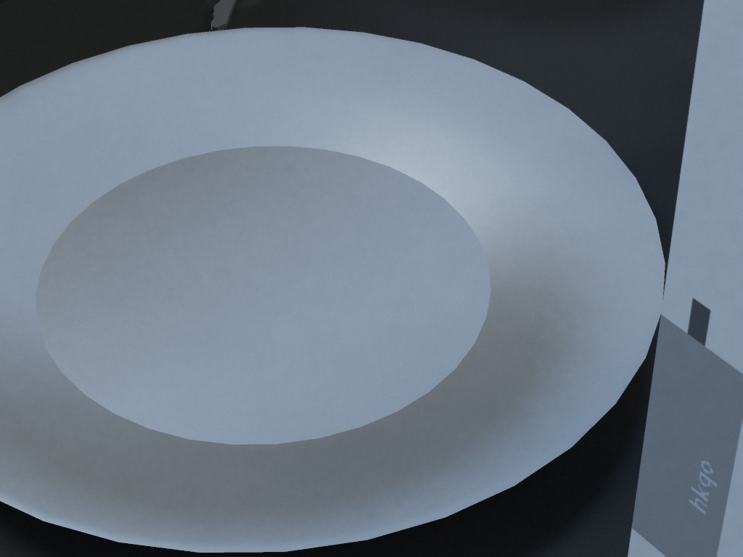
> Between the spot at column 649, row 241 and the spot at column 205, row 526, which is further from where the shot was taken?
The spot at column 649, row 241
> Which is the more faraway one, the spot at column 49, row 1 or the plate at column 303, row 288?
The spot at column 49, row 1
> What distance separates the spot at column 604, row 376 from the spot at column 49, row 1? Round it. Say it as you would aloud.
Twelve inches
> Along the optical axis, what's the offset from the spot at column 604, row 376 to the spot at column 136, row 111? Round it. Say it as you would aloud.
Four inches
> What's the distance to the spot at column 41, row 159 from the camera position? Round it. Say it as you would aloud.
Twenty-three inches
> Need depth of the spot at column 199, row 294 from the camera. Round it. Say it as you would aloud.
Twenty-two inches
